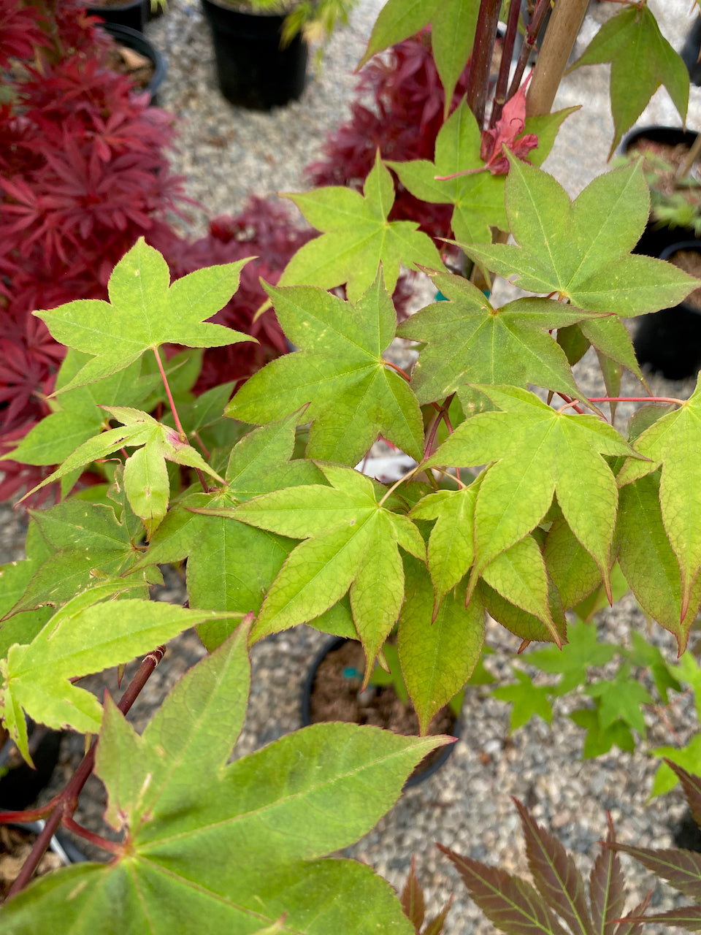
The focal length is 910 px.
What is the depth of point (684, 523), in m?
0.393
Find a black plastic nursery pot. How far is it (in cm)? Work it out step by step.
Position in the image: (353, 687)
Opposite edges: (309, 668), (444, 762)
Apparent size = √((444 − 309)² + (762 − 668)²) = 165 px
True size ≈ 14.0 cm
Distance from the camera = focal length × true size / apparent size = 910 × 14.0 / 165 = 77.2 cm
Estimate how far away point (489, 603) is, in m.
0.417
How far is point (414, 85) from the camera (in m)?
0.790
